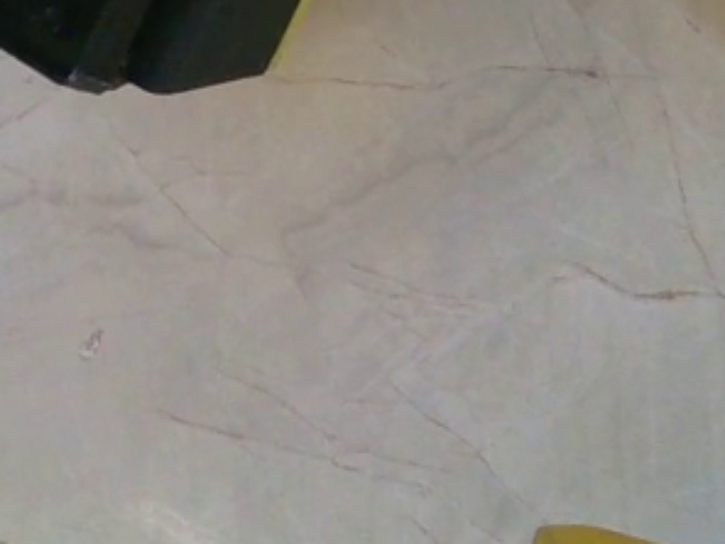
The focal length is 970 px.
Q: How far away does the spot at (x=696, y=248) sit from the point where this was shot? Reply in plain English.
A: Roughly 8.9 in from the viewpoint.
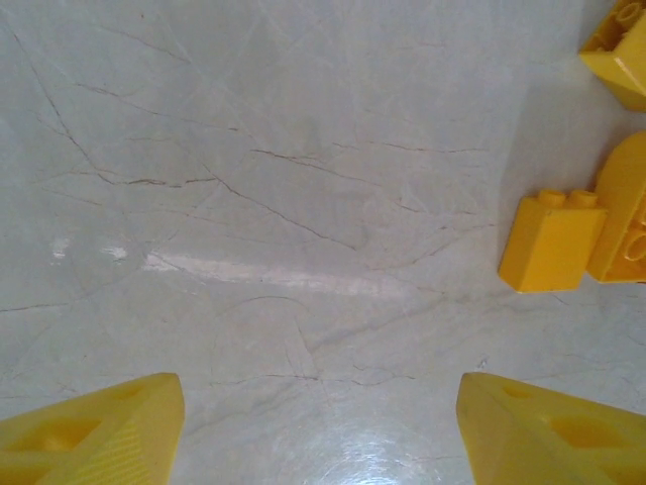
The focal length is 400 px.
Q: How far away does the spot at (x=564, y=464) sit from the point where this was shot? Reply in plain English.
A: Roughly 2.2 in from the viewpoint.
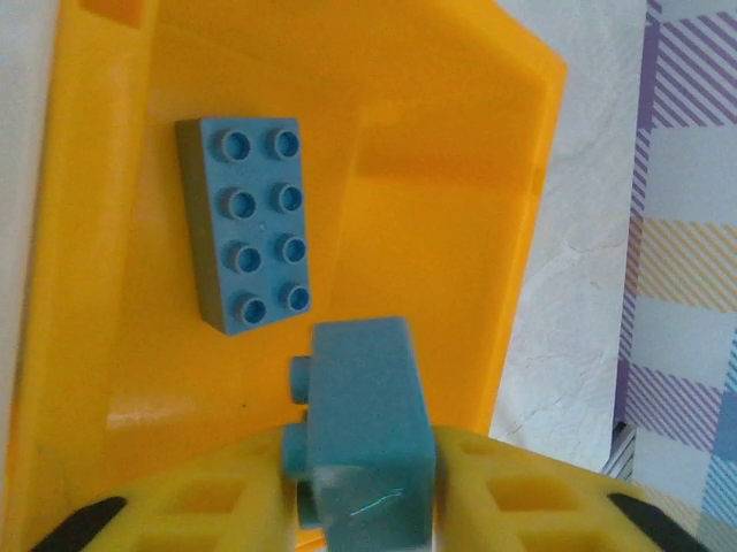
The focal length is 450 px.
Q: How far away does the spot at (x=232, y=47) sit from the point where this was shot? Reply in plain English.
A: Roughly 5.5 in from the viewpoint.
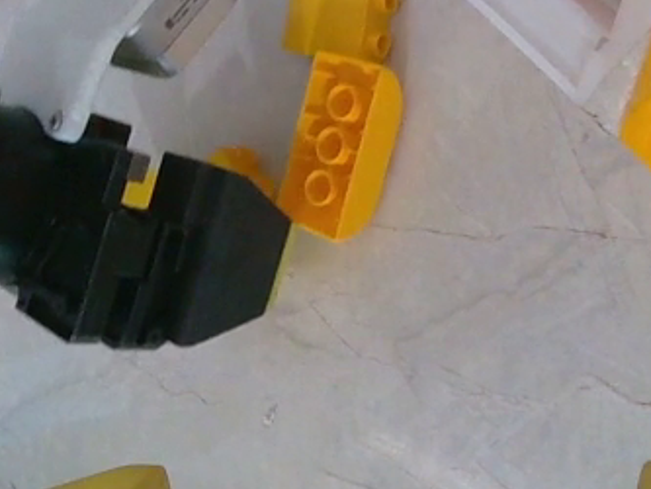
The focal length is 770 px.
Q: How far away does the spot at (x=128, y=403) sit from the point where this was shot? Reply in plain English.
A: Roughly 15.0 in from the viewpoint.
